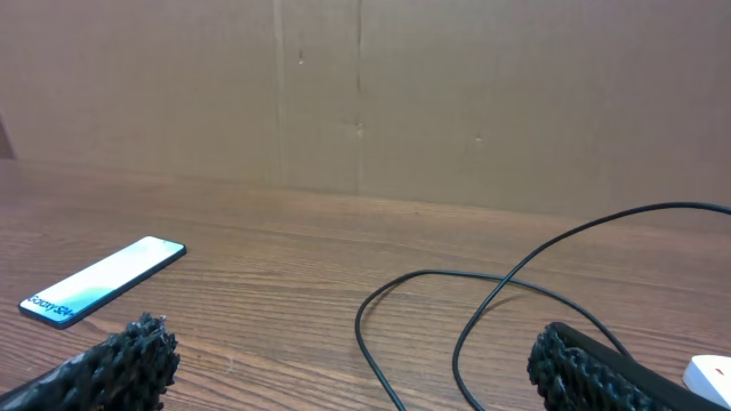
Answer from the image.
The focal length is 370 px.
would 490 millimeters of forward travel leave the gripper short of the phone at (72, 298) No.
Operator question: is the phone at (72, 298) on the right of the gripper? No.
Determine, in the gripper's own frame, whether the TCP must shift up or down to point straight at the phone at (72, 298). Down.
